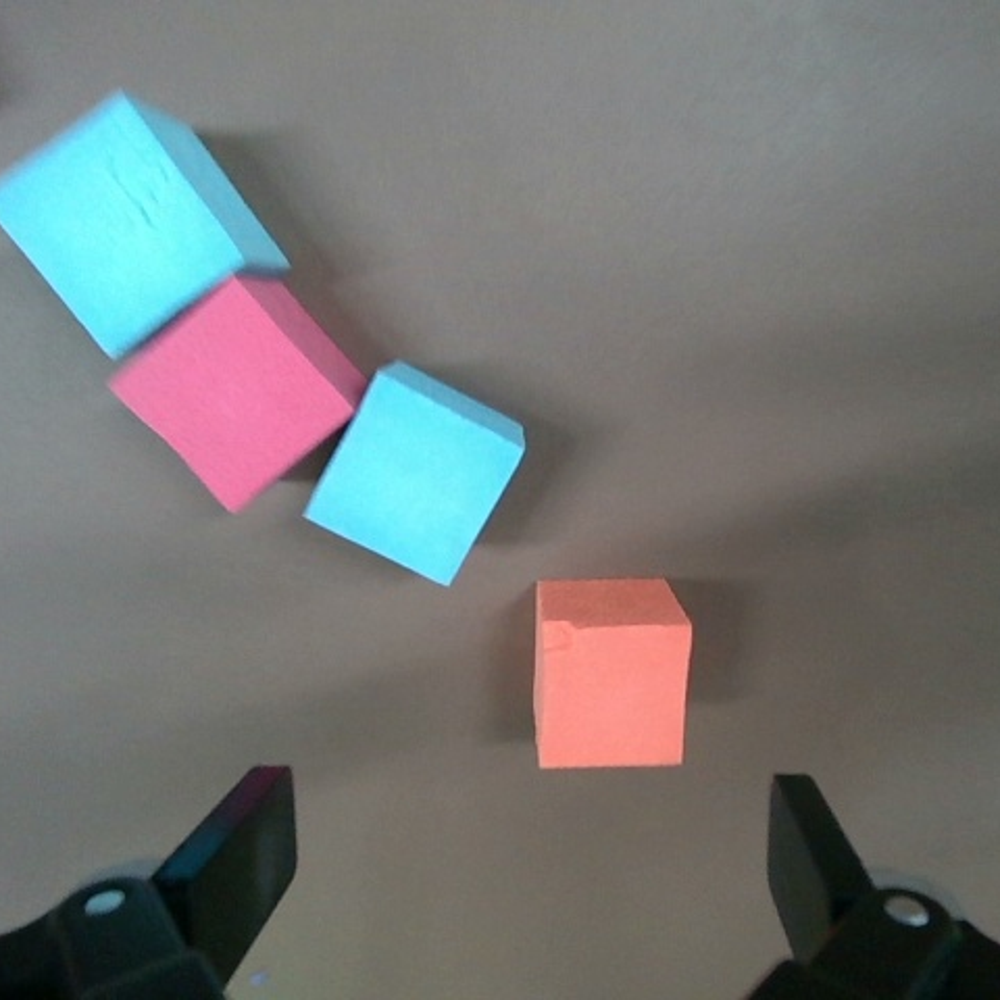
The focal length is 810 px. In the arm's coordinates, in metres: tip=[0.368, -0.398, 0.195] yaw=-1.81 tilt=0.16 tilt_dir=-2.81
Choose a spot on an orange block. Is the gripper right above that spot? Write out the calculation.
Orange block: at (611, 636)
Spot straight below the gripper: (520, 549)
Error right in the image ≈ 0.034 m
Error up in the image ≈ -0.020 m
Image right, in the arm's axes = (cos(yaw), sin(yaw)) = (cos(-1.81), sin(-1.81)) = (-0.237, -0.972)
Image up, in the arm's axes = (-sin(yaw), cos(yaw)) = (0.972, -0.237)
Move = error right × image right + error up × image up = 0.034 × (-0.237, -0.972) + (-0.020) × (0.972, -0.237) = (-0.027, -0.028) m
Target = tip + move = (0.368, -0.398) + (-0.027, -0.028) = (0.341, -0.426) m
Distance to move = √((-0.027)² + (-0.028)²) = 0.039 m
Lined up (within 0.02 m)? 0.039 ≥ 0.02, so no
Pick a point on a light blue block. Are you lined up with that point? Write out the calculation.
Light blue block: at (121, 209)
Spot straight below the gripper: (520, 549)
Error right in the image ≈ -0.125 m
Error up in the image ≈ 0.136 m
Image right, in the arm's axes = (cos(yaw), sin(yaw)) = (cos(-1.81), sin(-1.81)) = (-0.237, -0.972)
Image up, in the arm's axes = (-sin(yaw), cos(yaw)) = (0.972, -0.237)
Move = error right × image right + error up × image up = -0.125 × (-0.237, -0.972) + 0.136 × (0.972, -0.237) = (0.162, 0.089) m
Target = tip + move = (0.368, -0.398) + (0.162, 0.089) = (0.530, -0.309) m
Distance to move = √(0.162² + 0.089²) = 0.185 m
Lined up (within 0.02 m)? 0.185 ≥ 0.02, so no
